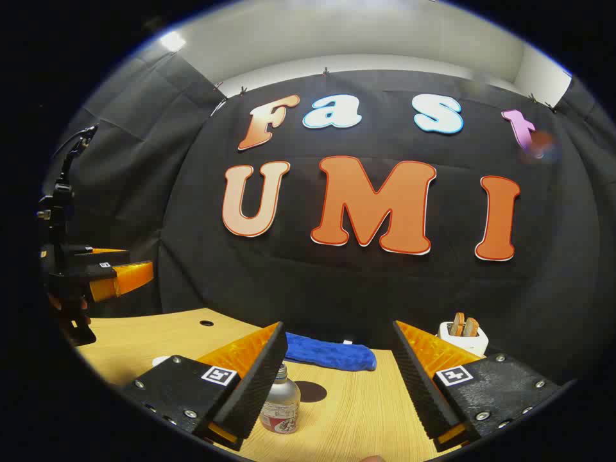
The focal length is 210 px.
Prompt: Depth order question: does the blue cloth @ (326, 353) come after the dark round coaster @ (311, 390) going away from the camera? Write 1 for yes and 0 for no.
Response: 1

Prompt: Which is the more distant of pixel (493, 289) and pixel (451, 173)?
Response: pixel (451, 173)

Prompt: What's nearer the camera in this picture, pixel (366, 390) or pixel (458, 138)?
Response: pixel (366, 390)

